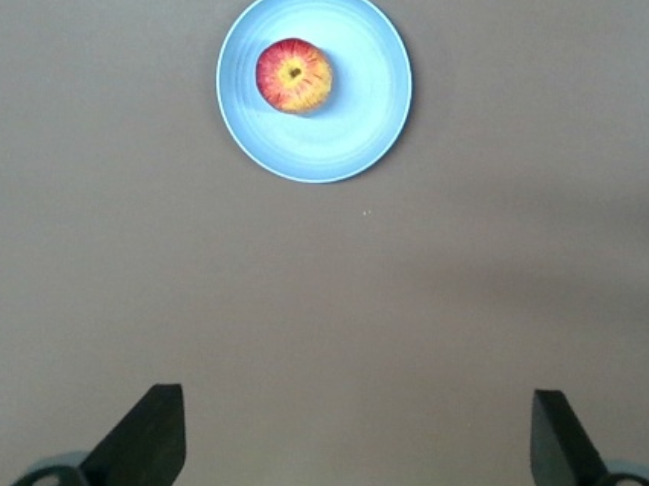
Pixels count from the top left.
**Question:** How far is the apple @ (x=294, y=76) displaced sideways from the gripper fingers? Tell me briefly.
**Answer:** Maybe 8.7 centimeters left.

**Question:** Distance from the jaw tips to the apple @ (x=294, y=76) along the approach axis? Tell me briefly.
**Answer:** 41.2 centimeters along the approach axis.

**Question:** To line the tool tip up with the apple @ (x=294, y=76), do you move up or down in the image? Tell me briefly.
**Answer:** I'd say up.

